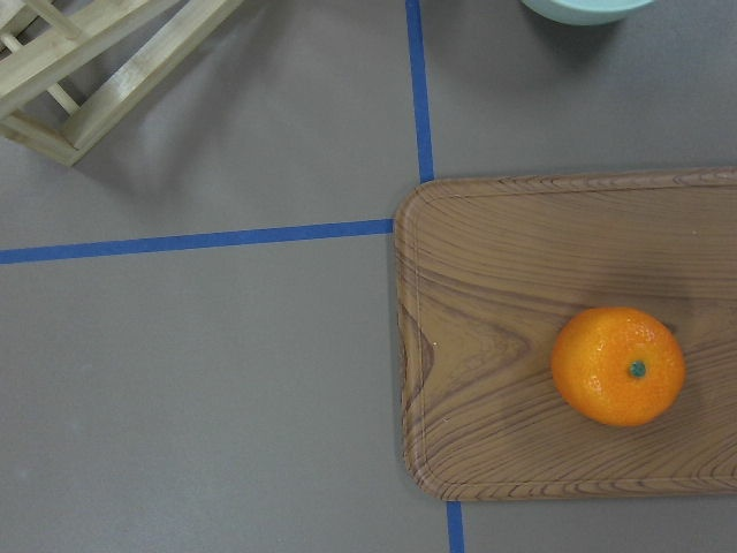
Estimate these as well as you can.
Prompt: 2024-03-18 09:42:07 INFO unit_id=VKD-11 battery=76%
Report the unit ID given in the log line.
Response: The unit ID is VKD-11.

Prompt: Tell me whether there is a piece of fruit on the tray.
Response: Yes, there is.

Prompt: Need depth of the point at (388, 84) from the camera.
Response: 38.1 cm

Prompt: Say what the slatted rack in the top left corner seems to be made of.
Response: It seems to be made of pale wood.

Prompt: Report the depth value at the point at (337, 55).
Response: 38.3 cm

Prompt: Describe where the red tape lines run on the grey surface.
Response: The tape lines are blue, not red.

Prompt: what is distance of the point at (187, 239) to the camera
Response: 38.1 cm

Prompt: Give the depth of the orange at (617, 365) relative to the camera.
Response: 30.5 cm

